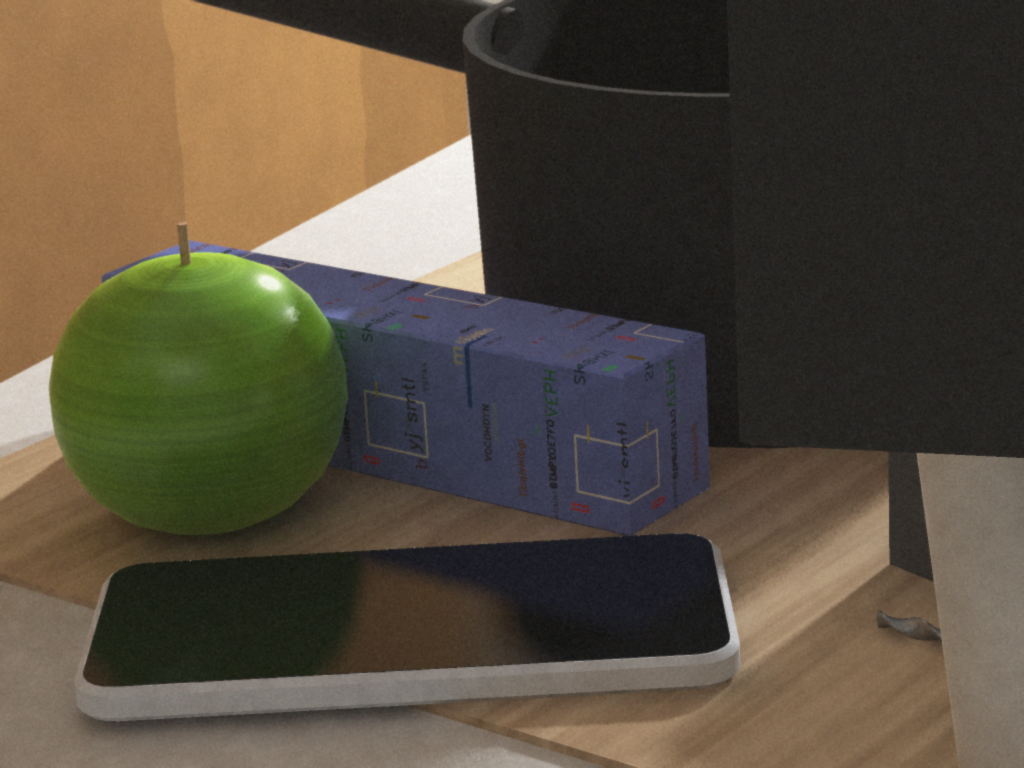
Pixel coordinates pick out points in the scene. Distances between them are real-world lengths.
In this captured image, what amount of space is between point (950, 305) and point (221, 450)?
25.9 cm

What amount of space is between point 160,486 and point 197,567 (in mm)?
23

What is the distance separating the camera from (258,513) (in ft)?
2.257

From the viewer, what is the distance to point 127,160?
1.198 m

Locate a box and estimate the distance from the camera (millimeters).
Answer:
(510, 397), 697 millimeters

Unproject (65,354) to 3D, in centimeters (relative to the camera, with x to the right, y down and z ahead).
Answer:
(-10.8, -0.7, 68.4)

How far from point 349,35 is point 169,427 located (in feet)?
0.668

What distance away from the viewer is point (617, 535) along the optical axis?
0.690 m

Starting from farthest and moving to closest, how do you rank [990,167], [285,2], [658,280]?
1. [285,2]
2. [658,280]
3. [990,167]

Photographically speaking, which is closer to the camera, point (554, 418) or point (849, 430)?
point (849, 430)

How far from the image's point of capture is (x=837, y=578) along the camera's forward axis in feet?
2.162

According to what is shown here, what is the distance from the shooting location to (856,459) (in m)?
0.728

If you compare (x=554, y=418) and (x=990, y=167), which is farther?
(x=554, y=418)

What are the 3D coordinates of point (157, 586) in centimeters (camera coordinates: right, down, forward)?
(-8.2, 4.7, 65.5)

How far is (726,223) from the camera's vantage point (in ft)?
2.354

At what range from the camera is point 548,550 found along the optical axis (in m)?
0.663

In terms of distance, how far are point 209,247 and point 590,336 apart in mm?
139

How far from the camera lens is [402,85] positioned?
4.574 ft
